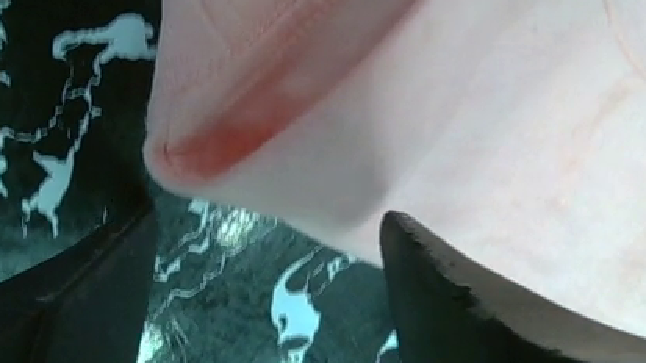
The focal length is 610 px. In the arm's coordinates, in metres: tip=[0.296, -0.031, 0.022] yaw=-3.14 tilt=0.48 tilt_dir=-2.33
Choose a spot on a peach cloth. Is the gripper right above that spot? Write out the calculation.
Peach cloth: pixel (490, 21)
Going straight down, the gripper lands at: (251, 200)
Offset right in the picture ≈ 0.052 m
Offset up in the picture ≈ 0.048 m
Picture right, in the arm's axes = (cos(yaw), sin(yaw)) = (cos(-3.14), sin(-3.14)) = (-1.000, -0.002)
Picture up, in the arm's axes = (-sin(yaw), cos(yaw)) = (0.002, -1.000)
Move = offset right · picture right + offset up · picture up = 0.052 · (-1.000, -0.002) + 0.048 · (0.002, -1.000) = (-0.052, -0.048) m
New position = tip + move = (0.296, -0.031) + (-0.052, -0.048) = (0.244, -0.079) m
Distance to move = √((-0.052)² + (-0.048)²) = 0.071 m
Lined up (within 0.02 m)? 0.071 ≥ 0.02, so no
